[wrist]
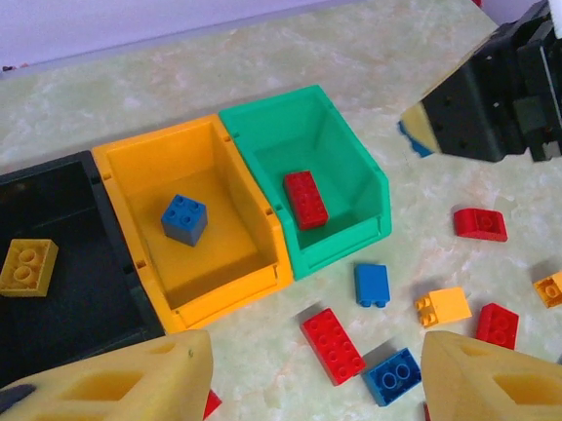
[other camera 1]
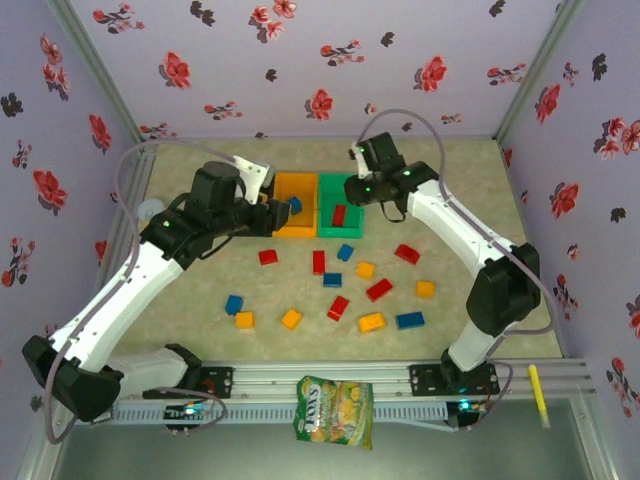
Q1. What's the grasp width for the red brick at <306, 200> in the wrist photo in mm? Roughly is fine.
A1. roughly 32 mm

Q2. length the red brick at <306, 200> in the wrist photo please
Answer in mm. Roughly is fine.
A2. roughly 67 mm

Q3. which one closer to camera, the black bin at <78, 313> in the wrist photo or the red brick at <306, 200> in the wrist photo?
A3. the black bin

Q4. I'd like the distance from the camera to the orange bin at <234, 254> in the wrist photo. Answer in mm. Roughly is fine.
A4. roughly 397 mm

